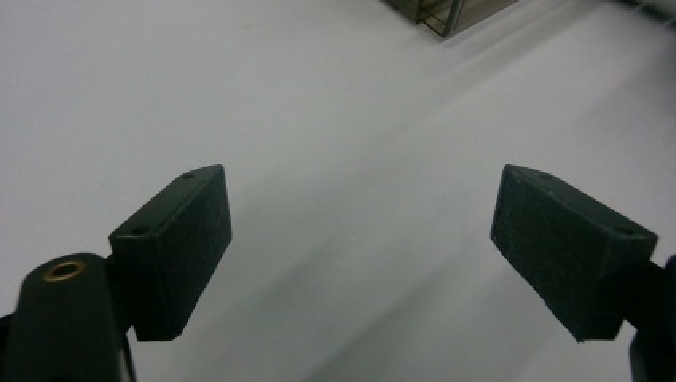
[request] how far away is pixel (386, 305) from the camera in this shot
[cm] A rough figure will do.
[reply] 12 cm
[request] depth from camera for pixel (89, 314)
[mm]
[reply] 56 mm
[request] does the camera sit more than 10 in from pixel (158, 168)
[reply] no
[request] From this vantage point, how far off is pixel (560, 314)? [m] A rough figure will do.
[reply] 0.08 m
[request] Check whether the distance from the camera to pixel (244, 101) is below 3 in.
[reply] no
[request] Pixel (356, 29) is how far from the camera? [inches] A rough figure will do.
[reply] 7 in
